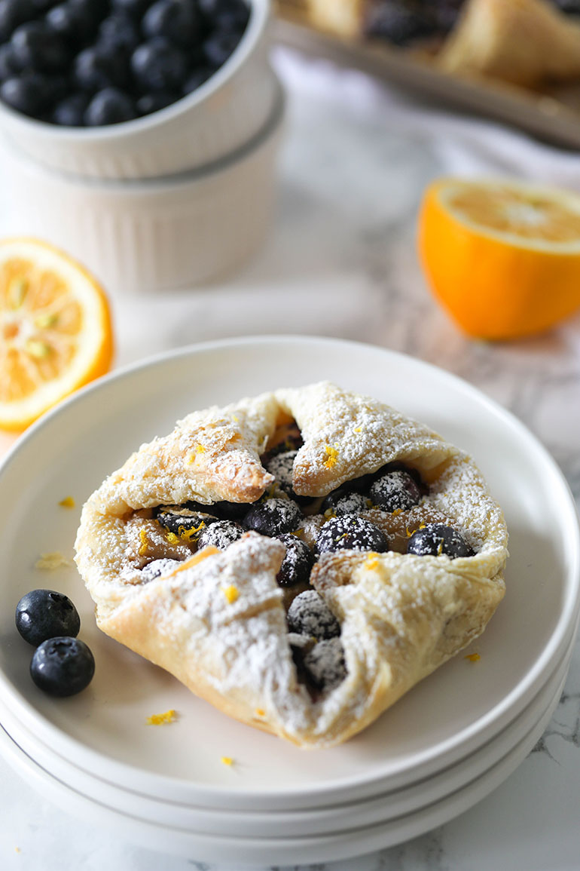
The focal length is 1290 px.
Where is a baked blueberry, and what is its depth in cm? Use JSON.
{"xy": [350, 535], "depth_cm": 34.1}
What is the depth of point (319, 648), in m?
0.321
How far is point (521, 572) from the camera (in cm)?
35.9
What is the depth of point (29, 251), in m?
0.457
